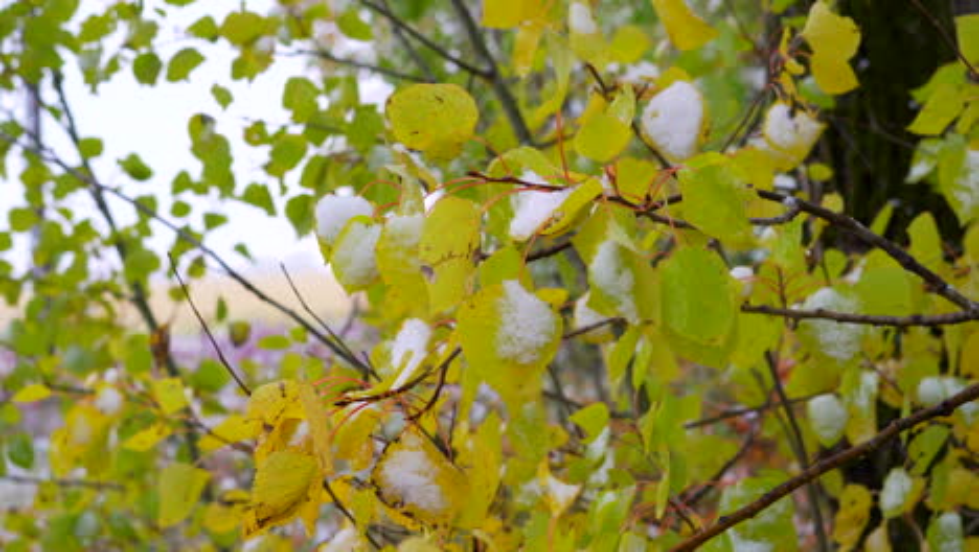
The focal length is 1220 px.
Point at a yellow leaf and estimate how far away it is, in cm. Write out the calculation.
Location: (419, 479)
Edge pixels: (385, 450), (459, 513)
Span in the image = √((459 − 385)² + (513 − 450)²) = 97 px
Actual span ≈ 4.2 cm
Depth = focal length × actual span ÷ span in the image = 1220 × 4.2 ÷ 97 = 52.8 cm
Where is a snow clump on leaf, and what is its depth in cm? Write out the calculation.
Location: (524, 325)
Edge pixels: (519, 283), (528, 362)
Span in the image = √((528 − 519)² + (362 − 283)²) = 80 px
Actual span ≈ 3.2 cm
Depth = focal length × actual span ÷ span in the image = 1220 × 3.2 ÷ 80 = 48.8 cm
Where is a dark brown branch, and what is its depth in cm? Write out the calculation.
Location: (206, 329)
Edge pixels: (168, 254), (249, 396)
Span in the image = √((249 − 168)² + (396 − 254)²) = 163 px
Actual span ≈ 7.8 cm
Depth = focal length × actual span ÷ span in the image = 1220 × 7.8 ÷ 163 = 58.4 cm
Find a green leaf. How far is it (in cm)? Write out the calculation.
Location: (697, 304)
Edge pixels: (687, 247), (710, 362)
Span in the image = √((710 − 687)² + (362 − 247)²) = 117 px
Actual span ≈ 4.8 cm
Depth = focal length × actual span ÷ span in the image = 1220 × 4.8 ÷ 117 = 50.1 cm
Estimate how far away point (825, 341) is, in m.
0.70
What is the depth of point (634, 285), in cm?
49.8
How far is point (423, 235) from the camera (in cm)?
49.8
